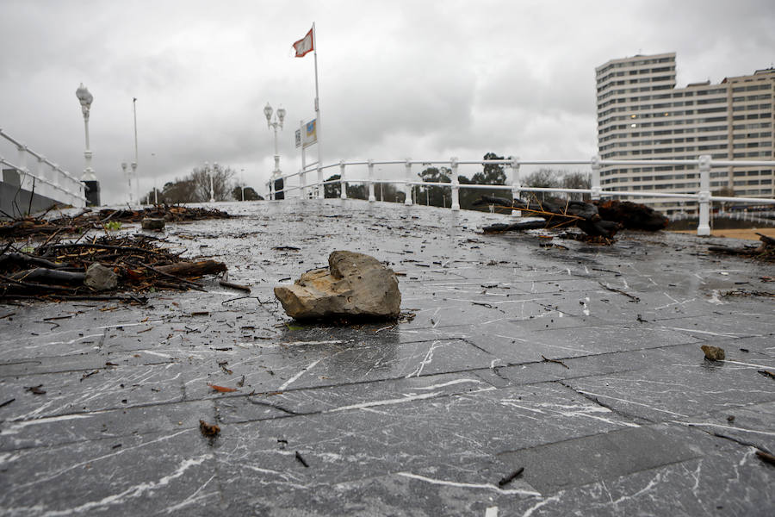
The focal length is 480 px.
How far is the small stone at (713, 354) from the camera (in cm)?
276.0
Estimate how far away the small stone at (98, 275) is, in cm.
444.9
